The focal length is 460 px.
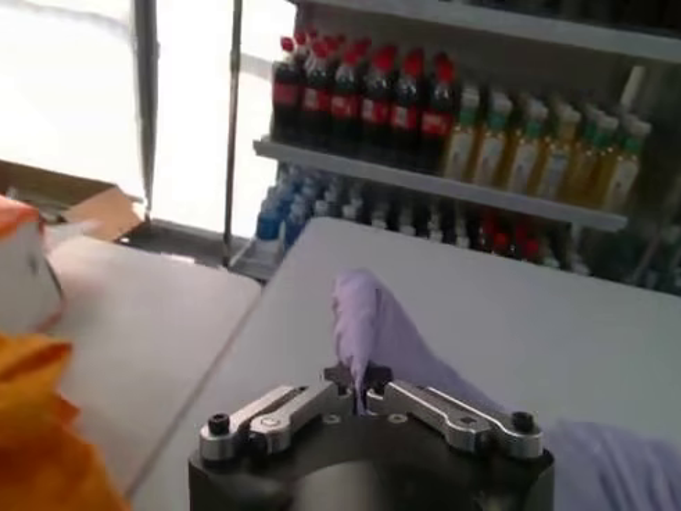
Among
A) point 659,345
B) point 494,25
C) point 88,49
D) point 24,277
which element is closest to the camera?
point 24,277

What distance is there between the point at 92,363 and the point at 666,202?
1067 mm

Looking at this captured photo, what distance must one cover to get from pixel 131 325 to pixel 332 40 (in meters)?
1.021

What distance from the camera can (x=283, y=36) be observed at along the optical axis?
107.4cm

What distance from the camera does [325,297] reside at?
1.457ft

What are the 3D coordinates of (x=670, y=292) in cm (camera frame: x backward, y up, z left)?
(-115.2, -9.2, -82.0)

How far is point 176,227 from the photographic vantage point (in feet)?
6.486

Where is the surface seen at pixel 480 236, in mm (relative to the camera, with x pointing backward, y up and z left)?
(-1199, 48, -362)

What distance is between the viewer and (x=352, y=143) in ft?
3.640

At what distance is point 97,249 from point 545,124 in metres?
0.979

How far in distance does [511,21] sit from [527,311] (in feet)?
2.334

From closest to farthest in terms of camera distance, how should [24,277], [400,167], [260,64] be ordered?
[24,277] → [400,167] → [260,64]

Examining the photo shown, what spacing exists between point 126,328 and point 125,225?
164.8 centimetres

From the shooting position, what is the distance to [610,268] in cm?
112.0

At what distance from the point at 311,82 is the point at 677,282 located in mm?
1024

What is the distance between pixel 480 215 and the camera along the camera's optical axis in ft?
4.138

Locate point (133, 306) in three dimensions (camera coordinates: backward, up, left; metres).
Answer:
(-0.384, -0.043, 0.177)

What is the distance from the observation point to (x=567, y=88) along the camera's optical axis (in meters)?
1.264

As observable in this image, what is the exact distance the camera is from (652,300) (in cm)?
54.8

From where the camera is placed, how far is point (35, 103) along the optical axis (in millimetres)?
1854

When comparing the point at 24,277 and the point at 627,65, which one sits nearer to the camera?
the point at 24,277

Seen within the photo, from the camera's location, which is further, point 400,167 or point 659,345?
point 400,167
